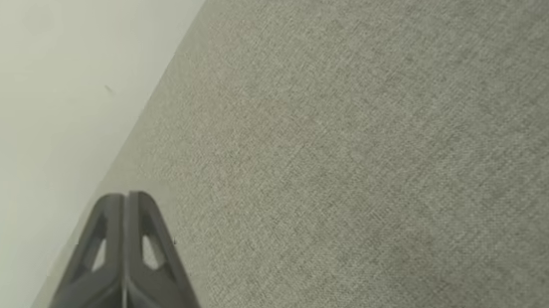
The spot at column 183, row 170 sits 34.2 cm from the camera.
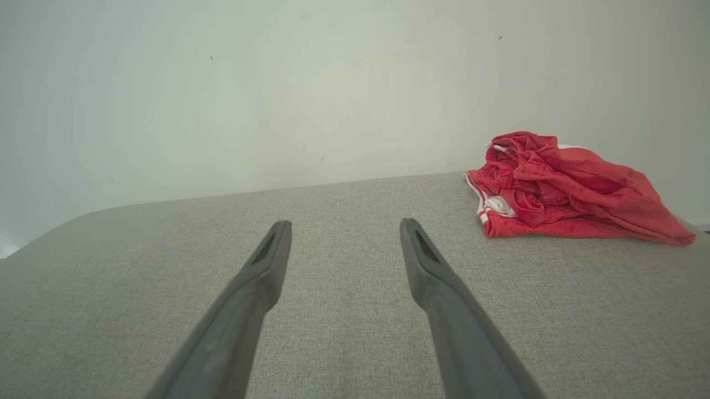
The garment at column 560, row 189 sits 27.1 cm from the camera.
